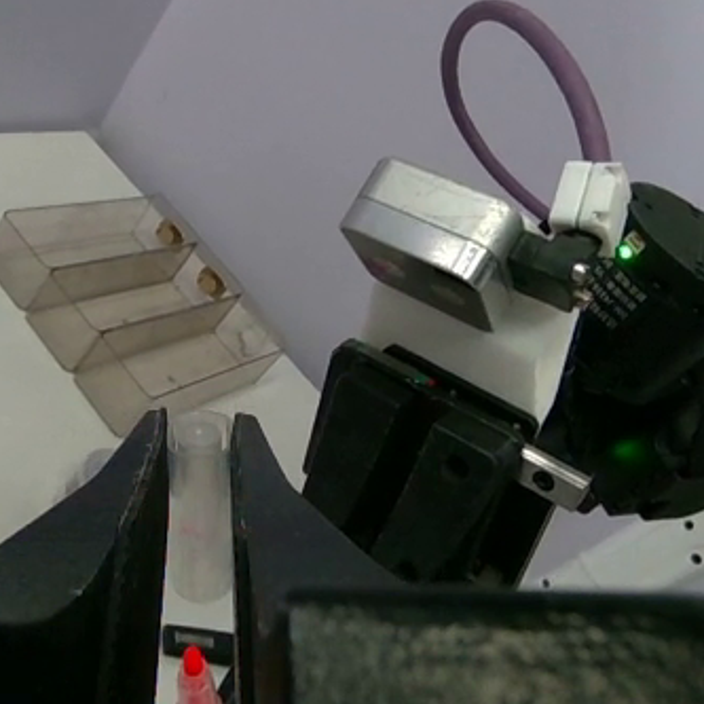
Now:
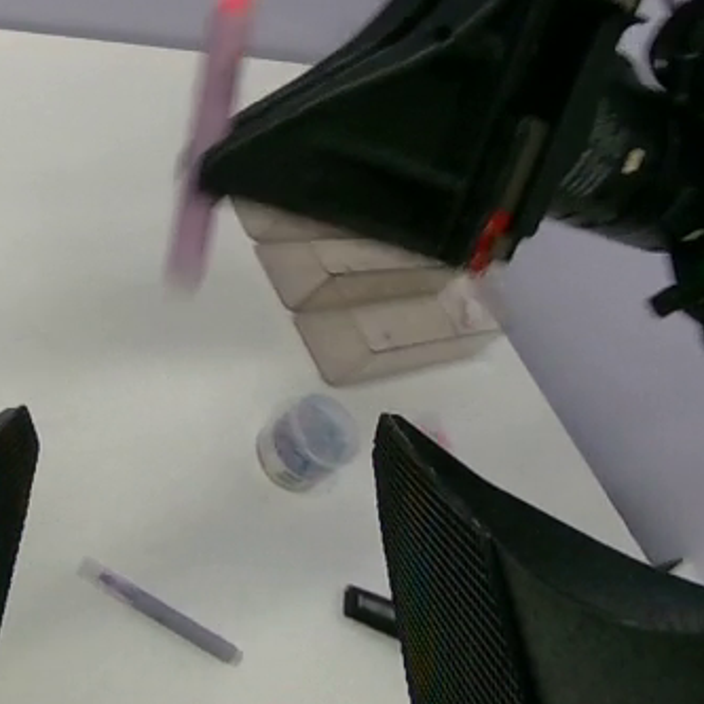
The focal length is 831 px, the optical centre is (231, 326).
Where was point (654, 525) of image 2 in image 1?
hidden
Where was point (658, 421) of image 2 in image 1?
hidden
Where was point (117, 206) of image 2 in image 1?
out of view
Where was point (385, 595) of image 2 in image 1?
[203, 624]
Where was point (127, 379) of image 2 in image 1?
out of view
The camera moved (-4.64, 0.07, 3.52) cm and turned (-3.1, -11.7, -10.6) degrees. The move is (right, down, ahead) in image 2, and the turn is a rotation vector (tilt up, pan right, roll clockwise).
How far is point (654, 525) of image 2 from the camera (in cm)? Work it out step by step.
Match in image 1: hidden, so can't triangulate
Depth by eye ≈ 87.2 cm
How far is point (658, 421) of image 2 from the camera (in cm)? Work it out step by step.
Match in image 1: hidden, so can't triangulate
Depth by eye ≈ 85.1 cm
